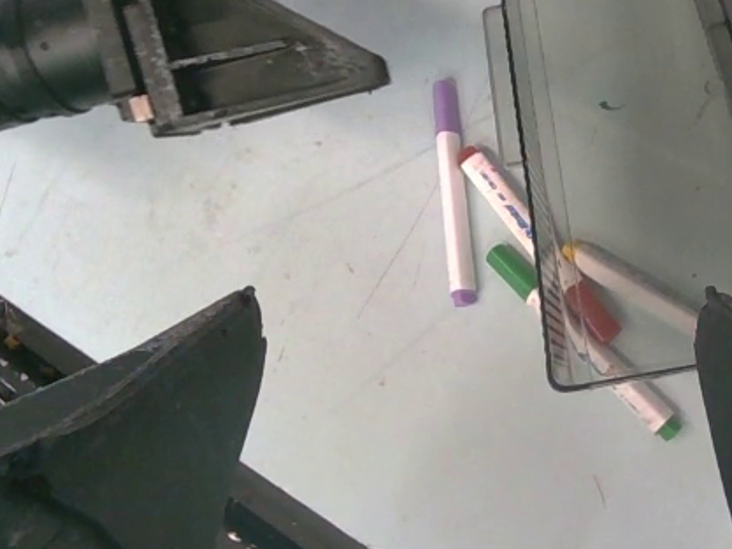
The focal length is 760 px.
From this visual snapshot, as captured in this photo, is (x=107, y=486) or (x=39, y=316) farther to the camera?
(x=39, y=316)

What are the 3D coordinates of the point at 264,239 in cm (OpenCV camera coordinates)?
(-5.4, -2.0, 43.3)

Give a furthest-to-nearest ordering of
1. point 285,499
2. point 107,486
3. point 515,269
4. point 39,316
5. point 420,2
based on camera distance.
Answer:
point 39,316, point 420,2, point 285,499, point 515,269, point 107,486

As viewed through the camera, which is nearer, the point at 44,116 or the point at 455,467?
the point at 44,116

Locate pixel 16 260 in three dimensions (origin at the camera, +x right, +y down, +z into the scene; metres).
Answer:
(-0.207, -0.010, 0.494)

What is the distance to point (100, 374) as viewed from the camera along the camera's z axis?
0.357 feet

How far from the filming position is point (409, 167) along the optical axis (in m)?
0.408

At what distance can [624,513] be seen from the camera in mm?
336

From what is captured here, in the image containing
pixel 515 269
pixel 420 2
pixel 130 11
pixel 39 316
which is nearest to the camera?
pixel 130 11

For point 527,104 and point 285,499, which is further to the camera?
point 285,499

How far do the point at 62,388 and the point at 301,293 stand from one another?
314mm

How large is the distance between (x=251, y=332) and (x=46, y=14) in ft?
0.734

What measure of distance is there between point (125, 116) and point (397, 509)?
0.713 ft

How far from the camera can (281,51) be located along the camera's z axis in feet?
0.999

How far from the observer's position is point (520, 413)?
362 millimetres

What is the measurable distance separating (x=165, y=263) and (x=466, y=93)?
0.643 ft

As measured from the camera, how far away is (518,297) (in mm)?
370

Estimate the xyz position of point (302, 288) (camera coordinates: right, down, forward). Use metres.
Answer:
(-0.032, 0.007, 0.418)

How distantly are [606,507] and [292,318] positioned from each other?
186mm

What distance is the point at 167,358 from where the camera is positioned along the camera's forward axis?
0.112 meters

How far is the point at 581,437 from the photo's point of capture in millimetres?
349

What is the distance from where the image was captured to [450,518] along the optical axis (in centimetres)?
36.6

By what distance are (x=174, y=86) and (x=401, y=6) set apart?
179mm
